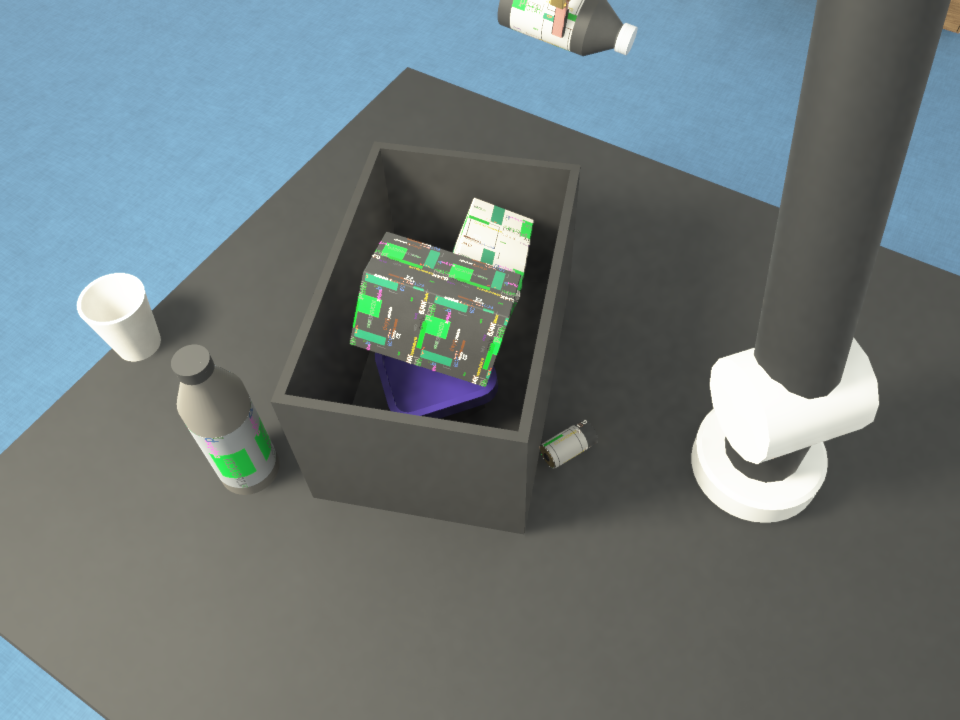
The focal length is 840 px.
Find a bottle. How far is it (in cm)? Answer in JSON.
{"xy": [582, 25], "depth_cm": 87.6}
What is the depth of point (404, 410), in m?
0.77
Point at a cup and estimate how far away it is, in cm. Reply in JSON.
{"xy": [114, 304], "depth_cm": 87.1}
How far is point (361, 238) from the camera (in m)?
0.79
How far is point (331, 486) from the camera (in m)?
0.76
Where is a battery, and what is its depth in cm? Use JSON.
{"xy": [568, 443], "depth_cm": 78.2}
